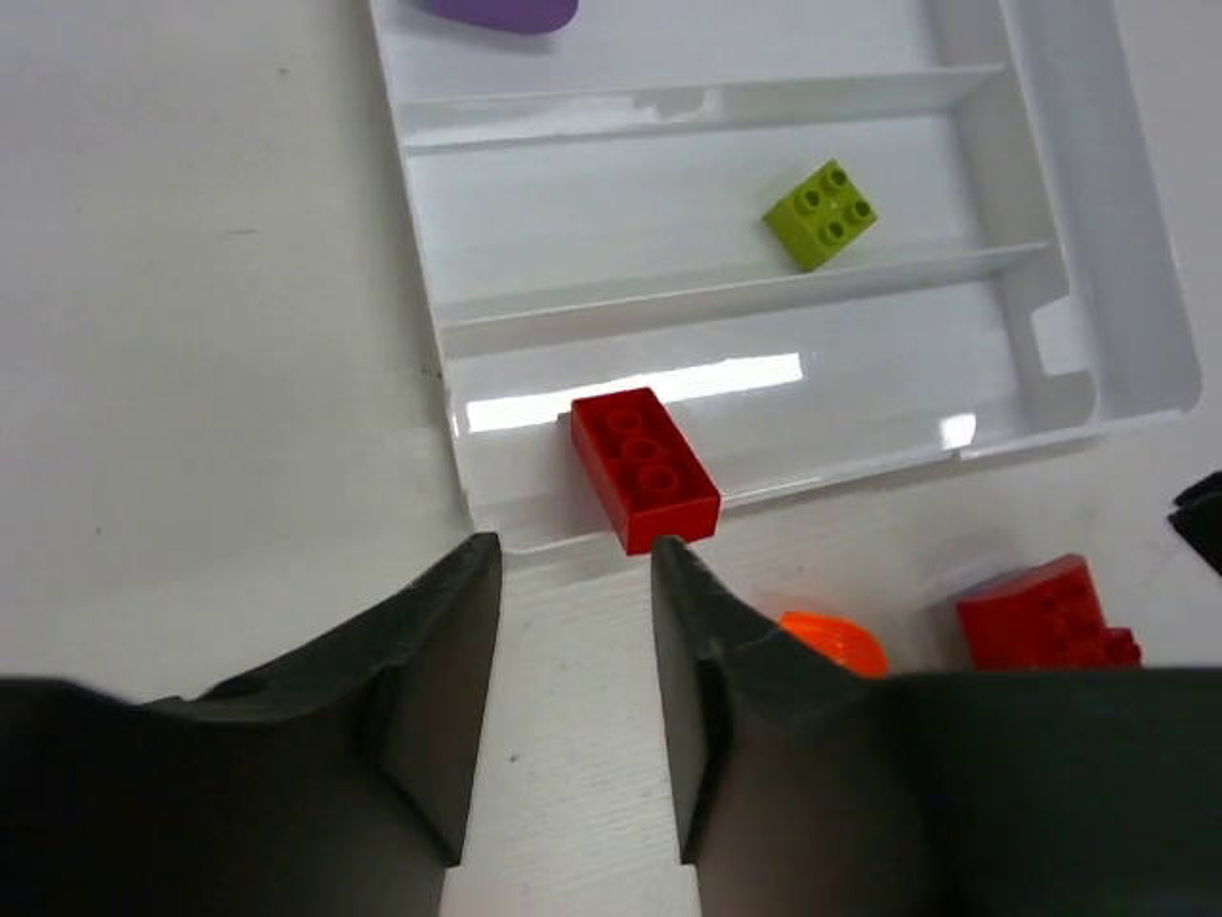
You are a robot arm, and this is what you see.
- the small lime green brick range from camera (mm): 303
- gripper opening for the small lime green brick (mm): 36
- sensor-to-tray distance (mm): 301
